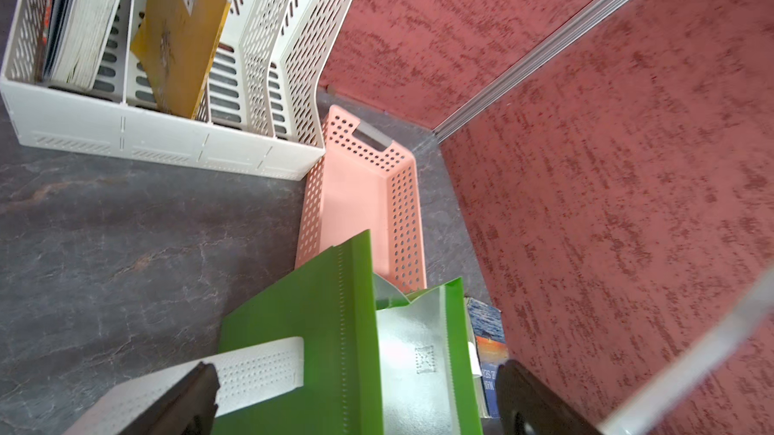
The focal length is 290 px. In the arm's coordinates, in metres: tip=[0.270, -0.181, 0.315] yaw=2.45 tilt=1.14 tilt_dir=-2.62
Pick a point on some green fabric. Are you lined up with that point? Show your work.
Green fabric: pixel (313, 430)
Spot straight below the gripper: (267, 384)
Error right in the image ≈ 0.029 m
Error up in the image ≈ -0.019 m
Image right, in the arm's axes = (cos(yaw), sin(yaw)) = (cos(2.45), sin(2.45)) = (-0.770, 0.638)
Image up, in the arm's axes = (-sin(yaw), cos(yaw)) = (-0.638, -0.770)
Move = error right * image right + error up * image up = 0.029 * (-0.770, 0.638) + (-0.019) * (-0.638, -0.770) = (-0.010, 0.033) m
New position = tip + move = (0.270, -0.181) + (-0.010, 0.033) = (0.260, -0.148) m
Length of the move = sqrt((-0.010)^2 + 0.033^2) = 0.034 m
Lined up (within 0.02 m)? 0.034 >= 0.02, so no
